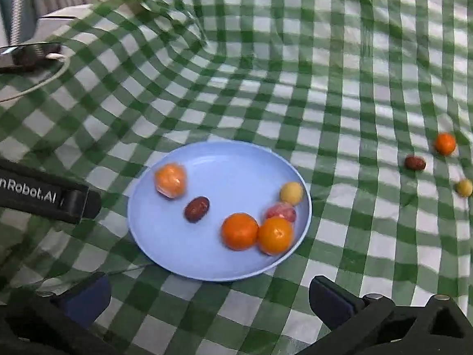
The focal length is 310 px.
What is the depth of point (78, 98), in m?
0.38
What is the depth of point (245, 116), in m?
0.47
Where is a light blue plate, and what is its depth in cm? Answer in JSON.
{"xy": [233, 159], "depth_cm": 38.7}
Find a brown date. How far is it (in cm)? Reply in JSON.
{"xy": [196, 209], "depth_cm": 32.7}
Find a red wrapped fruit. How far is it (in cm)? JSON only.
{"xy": [280, 212], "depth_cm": 30.8}
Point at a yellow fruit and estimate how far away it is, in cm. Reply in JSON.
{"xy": [465, 187], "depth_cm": 31.3}
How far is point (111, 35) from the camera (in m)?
0.43
